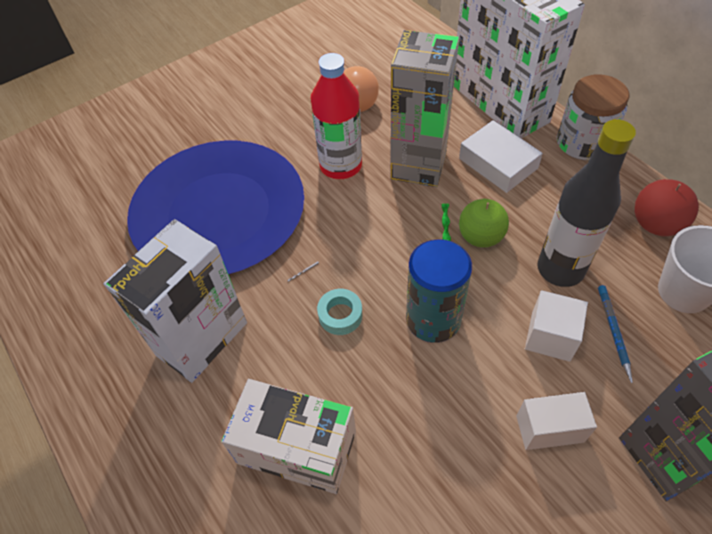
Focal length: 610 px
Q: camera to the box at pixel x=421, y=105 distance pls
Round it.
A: about 73cm
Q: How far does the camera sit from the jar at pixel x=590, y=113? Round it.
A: about 79cm
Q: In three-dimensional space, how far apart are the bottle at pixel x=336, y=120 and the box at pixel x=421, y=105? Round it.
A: about 11cm
